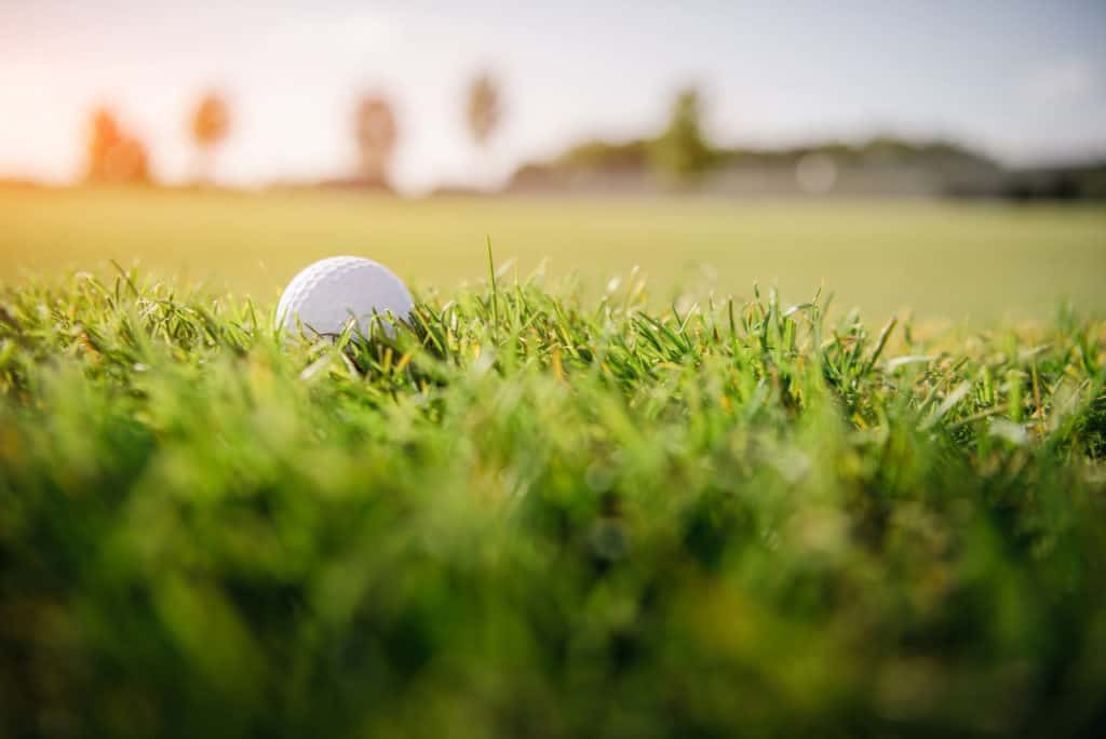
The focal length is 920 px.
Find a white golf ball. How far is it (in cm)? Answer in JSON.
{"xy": [341, 296], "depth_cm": 29.7}
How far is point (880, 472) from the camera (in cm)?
27.5
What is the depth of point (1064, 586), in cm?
26.9
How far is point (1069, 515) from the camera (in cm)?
27.1
